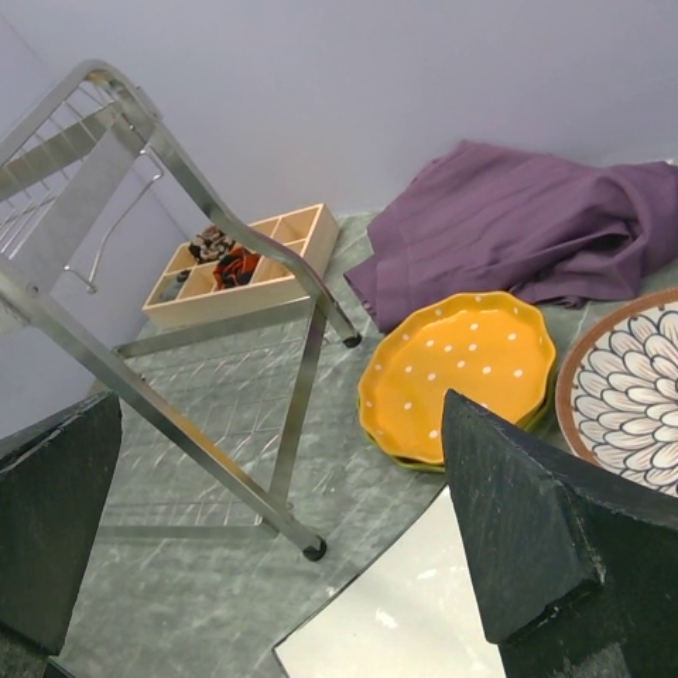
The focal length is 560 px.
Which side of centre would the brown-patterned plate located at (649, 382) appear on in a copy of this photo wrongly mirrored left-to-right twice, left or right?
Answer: right
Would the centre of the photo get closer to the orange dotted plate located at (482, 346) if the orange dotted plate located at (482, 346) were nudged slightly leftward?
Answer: yes
